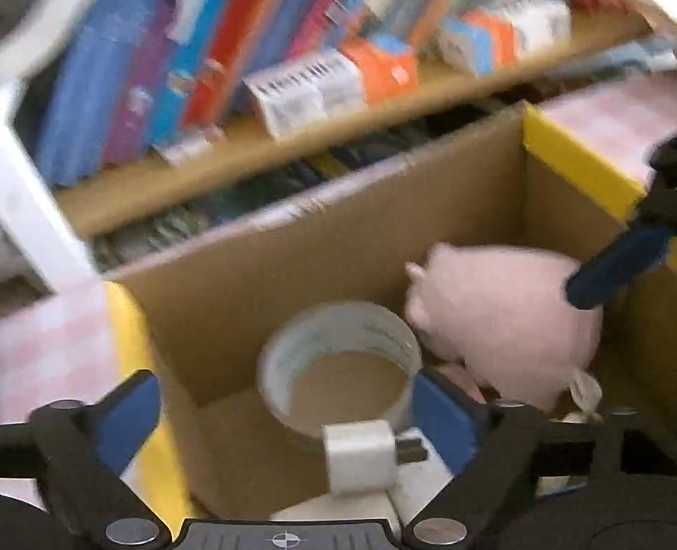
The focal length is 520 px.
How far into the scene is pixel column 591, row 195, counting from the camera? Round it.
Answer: Roughly 0.24 m.
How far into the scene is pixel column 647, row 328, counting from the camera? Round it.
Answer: Roughly 0.23 m.
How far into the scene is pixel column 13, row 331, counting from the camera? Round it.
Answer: Roughly 0.38 m.
